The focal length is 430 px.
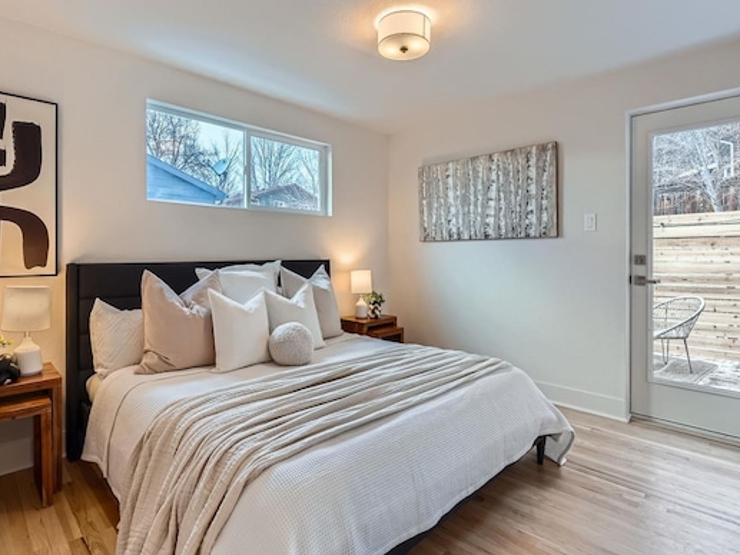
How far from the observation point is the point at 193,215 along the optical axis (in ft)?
9.92

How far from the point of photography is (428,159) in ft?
13.7

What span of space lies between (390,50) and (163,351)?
2.02 meters

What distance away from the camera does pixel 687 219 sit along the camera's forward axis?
286cm

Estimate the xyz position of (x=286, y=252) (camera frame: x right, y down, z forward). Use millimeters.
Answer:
(-707, -220, 3597)

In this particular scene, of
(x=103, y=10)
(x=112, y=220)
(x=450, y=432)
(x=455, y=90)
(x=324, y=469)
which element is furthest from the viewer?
(x=455, y=90)

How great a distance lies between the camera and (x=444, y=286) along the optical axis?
412cm

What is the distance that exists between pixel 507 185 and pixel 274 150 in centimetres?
199

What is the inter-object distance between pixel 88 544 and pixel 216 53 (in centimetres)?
266

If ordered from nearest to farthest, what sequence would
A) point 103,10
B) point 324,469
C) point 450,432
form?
point 324,469 < point 450,432 < point 103,10

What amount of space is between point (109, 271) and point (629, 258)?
3447 mm

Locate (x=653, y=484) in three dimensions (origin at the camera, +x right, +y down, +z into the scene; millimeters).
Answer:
(1457, 1057, 2309)

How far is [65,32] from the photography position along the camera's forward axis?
233 cm

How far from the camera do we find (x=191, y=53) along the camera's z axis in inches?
103

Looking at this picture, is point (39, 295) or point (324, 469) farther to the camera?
point (39, 295)

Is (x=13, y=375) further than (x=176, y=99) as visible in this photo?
No

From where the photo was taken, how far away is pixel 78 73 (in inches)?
96.1

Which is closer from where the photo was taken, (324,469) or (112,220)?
(324,469)

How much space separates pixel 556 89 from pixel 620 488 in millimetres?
2737

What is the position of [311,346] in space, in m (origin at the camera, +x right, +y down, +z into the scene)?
(-0.34, 0.39, 2.48)

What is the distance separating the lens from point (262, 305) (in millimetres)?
2559

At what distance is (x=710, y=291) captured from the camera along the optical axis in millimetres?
2806

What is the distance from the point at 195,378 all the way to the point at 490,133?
3039 millimetres
